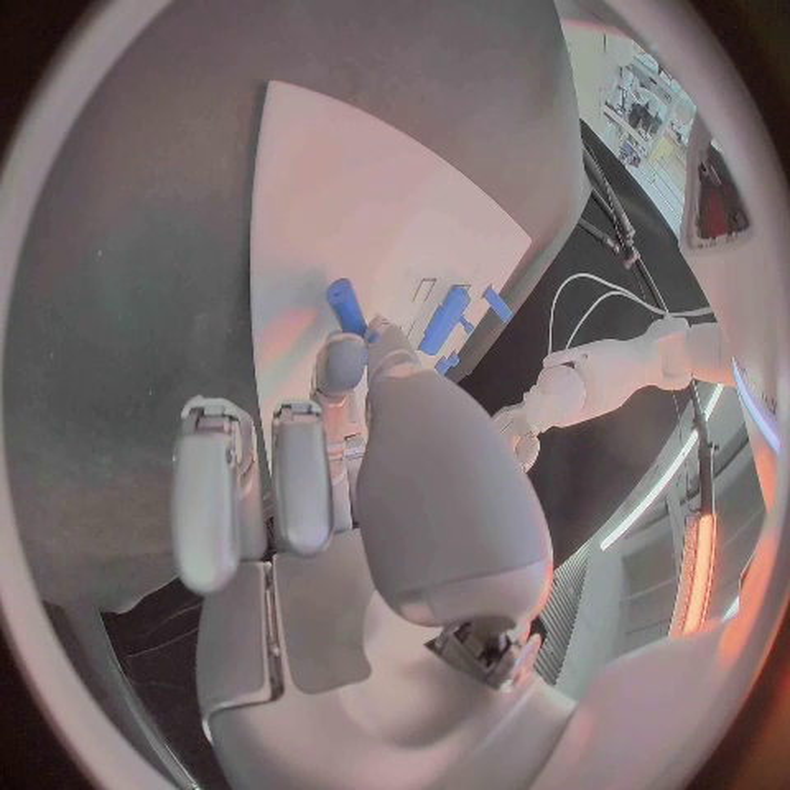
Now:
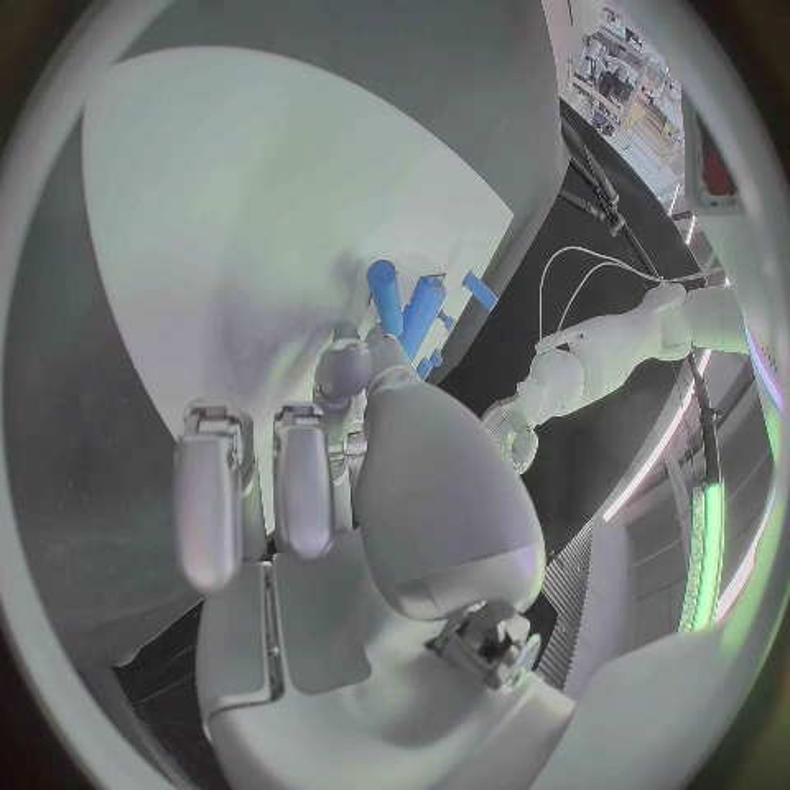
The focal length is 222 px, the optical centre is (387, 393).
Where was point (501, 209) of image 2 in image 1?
[519, 235]
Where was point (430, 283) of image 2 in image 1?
[458, 291]
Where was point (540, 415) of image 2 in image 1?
[542, 423]
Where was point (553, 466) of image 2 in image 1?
[554, 483]
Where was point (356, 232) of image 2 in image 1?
[412, 247]
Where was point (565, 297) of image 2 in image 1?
[576, 320]
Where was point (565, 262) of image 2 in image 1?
[576, 288]
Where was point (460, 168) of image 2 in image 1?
[488, 204]
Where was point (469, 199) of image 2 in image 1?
[494, 228]
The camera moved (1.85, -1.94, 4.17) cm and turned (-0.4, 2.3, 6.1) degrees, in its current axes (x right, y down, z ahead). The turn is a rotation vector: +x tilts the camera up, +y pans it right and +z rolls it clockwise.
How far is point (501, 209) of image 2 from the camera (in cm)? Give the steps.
Match in image 1: (519, 235)
Lens distortion: too large to triangulate
Depth by eye ≈ 21.1 cm
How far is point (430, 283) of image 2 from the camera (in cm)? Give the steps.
Match in image 1: (458, 291)
Lens distortion: too large to triangulate
Depth by eye ≈ 14.1 cm
